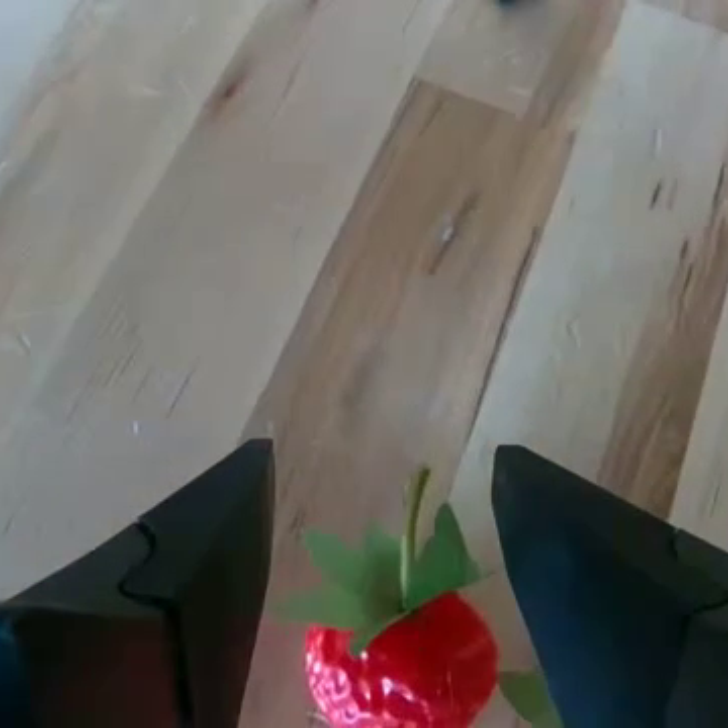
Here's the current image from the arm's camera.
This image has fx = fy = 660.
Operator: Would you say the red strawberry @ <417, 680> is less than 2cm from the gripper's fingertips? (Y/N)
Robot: N.
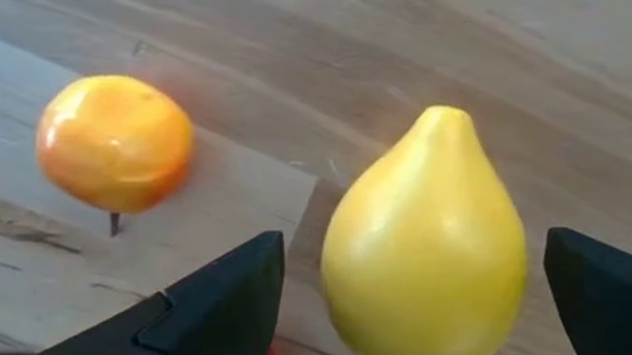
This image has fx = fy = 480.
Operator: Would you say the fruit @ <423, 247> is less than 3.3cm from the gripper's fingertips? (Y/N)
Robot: Y.
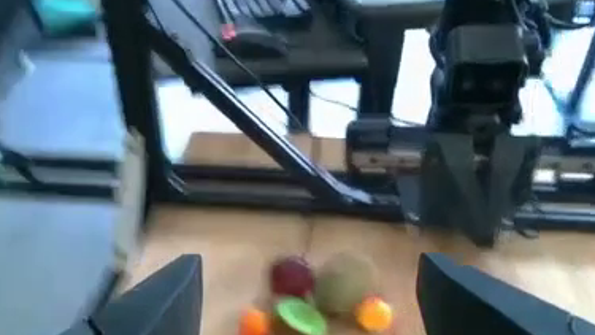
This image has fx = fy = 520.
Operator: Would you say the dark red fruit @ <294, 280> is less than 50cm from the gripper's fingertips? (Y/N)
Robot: Y.
